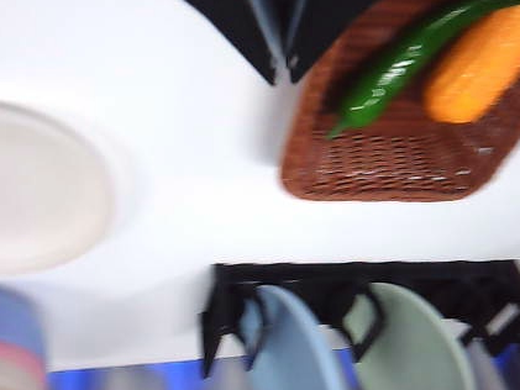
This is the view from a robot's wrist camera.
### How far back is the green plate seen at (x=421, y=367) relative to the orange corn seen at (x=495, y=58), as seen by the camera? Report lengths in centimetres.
The gap is 26.3 centimeters.

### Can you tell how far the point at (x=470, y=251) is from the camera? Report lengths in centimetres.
I'd say 67.8 centimeters.

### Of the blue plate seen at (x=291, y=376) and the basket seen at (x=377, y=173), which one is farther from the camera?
Farther: the blue plate

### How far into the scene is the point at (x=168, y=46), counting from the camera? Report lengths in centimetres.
I'd estimate 40.6 centimeters.

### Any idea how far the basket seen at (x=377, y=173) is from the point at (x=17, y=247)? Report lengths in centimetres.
Close to 33.9 centimeters.

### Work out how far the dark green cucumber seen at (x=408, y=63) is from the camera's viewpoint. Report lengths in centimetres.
I'd say 39.5 centimeters.

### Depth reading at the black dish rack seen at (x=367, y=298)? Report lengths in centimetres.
Roughly 64.9 centimeters.

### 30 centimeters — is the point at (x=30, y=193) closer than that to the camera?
no

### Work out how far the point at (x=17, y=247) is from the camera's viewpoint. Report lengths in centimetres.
It's roughly 53.4 centimeters from the lens.

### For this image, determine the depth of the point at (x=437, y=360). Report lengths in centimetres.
Somewhere near 61.2 centimeters.

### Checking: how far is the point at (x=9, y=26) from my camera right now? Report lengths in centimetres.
It's 37.8 centimeters away.

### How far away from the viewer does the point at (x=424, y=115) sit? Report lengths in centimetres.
It's about 47.6 centimeters away.

